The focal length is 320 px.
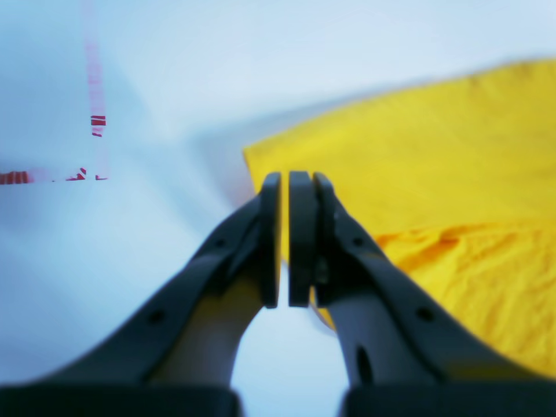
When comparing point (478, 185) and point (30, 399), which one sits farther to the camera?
point (478, 185)

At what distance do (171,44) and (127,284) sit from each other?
0.571 ft

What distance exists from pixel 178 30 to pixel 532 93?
0.872 ft

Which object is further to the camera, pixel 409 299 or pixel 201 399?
pixel 409 299

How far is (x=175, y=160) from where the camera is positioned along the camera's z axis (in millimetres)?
233

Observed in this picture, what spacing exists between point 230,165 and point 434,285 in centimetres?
17.1

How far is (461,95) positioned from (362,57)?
0.262 feet

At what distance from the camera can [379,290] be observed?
0.068 metres

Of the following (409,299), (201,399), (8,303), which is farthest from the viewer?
(8,303)

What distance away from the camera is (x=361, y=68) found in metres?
0.231

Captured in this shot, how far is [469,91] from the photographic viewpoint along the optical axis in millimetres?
230

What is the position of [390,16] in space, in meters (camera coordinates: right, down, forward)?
(0.084, -0.144, 0.232)

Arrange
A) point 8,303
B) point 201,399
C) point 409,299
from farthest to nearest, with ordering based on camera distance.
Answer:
point 8,303 > point 409,299 > point 201,399

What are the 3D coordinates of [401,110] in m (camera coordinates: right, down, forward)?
(0.093, -0.073, 0.231)

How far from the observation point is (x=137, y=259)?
23.4cm

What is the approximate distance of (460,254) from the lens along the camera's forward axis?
0.225 meters

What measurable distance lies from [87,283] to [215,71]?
6.96 inches

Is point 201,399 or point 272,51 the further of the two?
point 272,51

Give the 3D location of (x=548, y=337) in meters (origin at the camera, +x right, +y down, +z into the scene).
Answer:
(0.207, 0.099, 0.227)

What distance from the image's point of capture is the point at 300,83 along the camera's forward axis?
0.231 metres

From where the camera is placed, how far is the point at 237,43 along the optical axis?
0.228 metres

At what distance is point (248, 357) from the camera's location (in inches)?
9.32

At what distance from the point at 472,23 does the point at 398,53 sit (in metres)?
0.061
